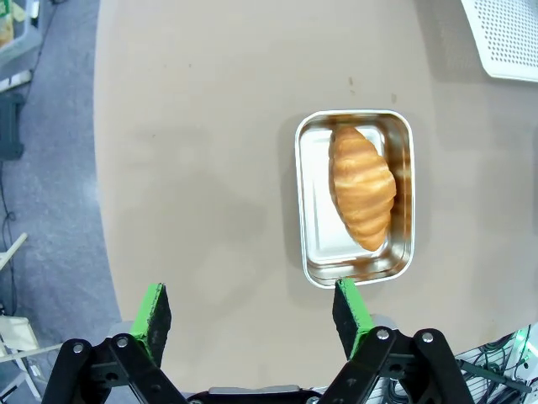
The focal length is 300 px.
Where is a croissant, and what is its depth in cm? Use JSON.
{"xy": [361, 180], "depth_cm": 30.6}
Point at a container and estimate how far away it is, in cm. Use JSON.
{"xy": [333, 257], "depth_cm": 36.9}
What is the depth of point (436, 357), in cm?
7.9
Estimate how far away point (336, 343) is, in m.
0.398
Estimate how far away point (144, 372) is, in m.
0.078
